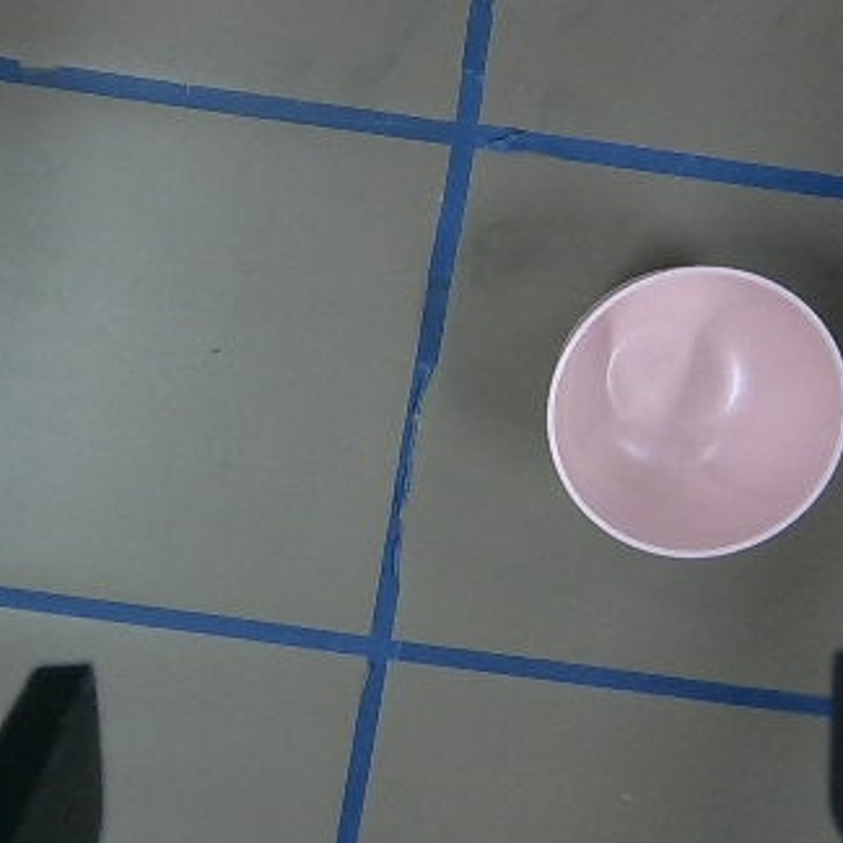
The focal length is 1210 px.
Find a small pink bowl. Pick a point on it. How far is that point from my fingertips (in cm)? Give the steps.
Where the fingertips would meet: at (458, 686), depth ≈ 16.0 cm
Small pink bowl: at (701, 385), depth ≈ 52.8 cm
Ahead = object depth - fingertip depth = 52.8 - 16.0 = 36.8 cm
Right of the fingertips ≈ 13.5 cm
Down from the fingertips ≈ 0.0 cm
Straight-line distance = sqrt(ahead^2 + right^2 + down^2) = sqrt(36.8^2 + 13.5^2 + 0.0^2) = 39.2 cm
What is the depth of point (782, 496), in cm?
49.4
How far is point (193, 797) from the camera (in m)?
0.575
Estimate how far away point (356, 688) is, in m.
0.563
